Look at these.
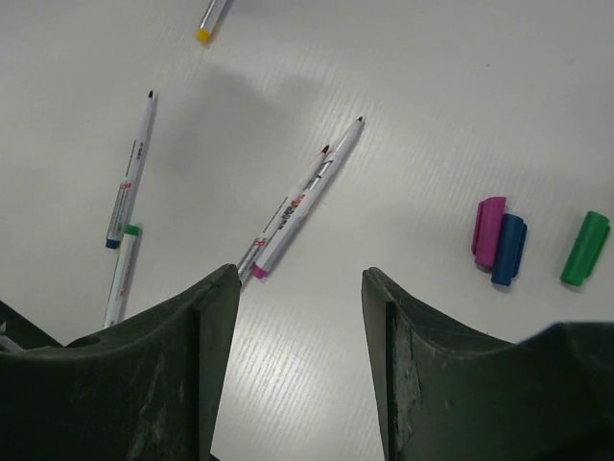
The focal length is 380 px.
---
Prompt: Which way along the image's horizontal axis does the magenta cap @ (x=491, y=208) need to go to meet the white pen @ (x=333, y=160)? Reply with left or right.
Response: left

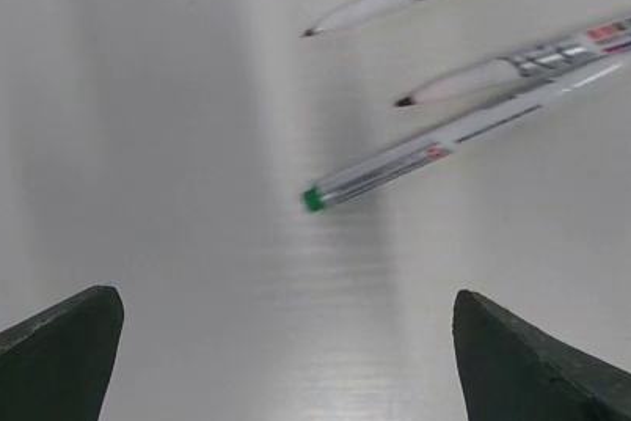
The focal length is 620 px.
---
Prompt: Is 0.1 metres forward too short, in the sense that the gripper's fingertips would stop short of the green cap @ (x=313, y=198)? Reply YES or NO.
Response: NO

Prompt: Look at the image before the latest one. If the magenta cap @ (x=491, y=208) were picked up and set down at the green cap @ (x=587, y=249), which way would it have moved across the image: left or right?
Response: right

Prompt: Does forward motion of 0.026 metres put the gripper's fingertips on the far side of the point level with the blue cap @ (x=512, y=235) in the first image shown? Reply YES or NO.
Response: NO

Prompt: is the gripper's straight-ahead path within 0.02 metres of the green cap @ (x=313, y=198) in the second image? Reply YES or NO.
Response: NO

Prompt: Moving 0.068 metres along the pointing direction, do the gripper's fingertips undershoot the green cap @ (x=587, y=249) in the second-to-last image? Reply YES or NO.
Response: NO

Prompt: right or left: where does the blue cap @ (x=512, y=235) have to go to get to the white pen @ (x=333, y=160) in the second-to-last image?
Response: left

